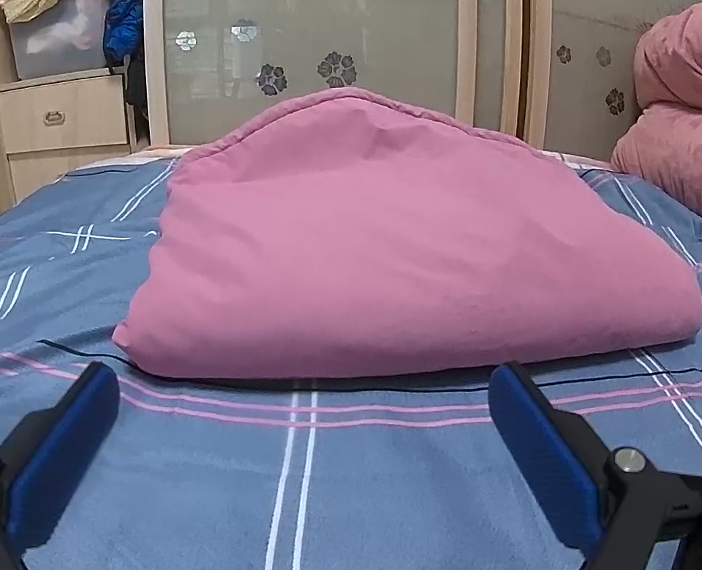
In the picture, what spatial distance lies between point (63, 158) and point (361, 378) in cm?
117.4

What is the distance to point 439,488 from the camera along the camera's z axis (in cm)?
24.9

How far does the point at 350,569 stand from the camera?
0.199 m

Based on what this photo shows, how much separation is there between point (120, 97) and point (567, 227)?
111.6cm

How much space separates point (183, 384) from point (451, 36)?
1.040 meters

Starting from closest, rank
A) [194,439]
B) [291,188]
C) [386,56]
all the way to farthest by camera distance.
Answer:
[194,439], [291,188], [386,56]

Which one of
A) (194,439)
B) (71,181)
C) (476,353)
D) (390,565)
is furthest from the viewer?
(71,181)

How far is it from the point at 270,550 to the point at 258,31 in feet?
3.475

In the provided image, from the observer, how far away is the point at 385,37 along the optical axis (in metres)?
0.983

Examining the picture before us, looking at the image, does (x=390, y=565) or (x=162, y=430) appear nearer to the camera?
(x=390, y=565)

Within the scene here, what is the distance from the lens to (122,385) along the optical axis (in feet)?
0.970

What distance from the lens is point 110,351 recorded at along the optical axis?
30.5 centimetres

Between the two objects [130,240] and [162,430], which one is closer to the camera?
[162,430]

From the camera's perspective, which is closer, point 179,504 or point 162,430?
point 179,504

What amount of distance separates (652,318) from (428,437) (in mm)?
249

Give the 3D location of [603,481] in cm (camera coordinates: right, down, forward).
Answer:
(4.9, 3.8, 7.1)

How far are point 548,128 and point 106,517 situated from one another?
1291 millimetres

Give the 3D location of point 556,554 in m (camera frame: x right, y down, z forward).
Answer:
(0.117, 0.152, 0.201)

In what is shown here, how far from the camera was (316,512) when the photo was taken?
0.233 metres

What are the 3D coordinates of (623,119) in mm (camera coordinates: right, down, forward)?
(850, -475, 1136)

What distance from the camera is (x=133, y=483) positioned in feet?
0.749

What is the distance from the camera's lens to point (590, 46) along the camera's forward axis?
1.023m

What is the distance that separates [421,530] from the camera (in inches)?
8.75
